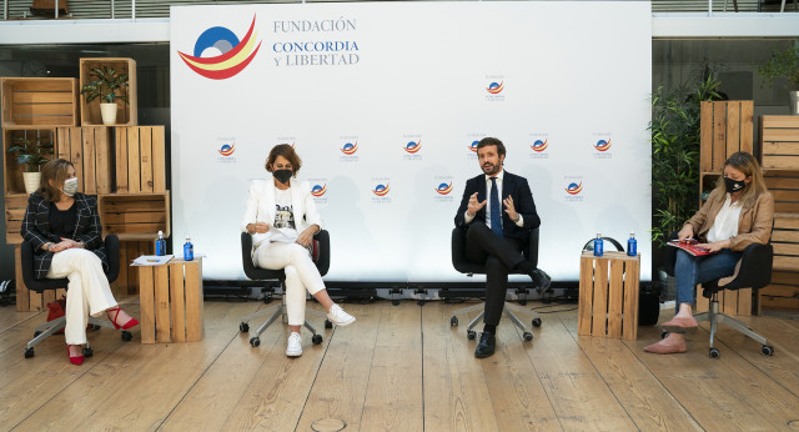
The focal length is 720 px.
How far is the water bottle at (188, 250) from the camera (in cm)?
466.8
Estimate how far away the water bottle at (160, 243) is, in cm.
489.8
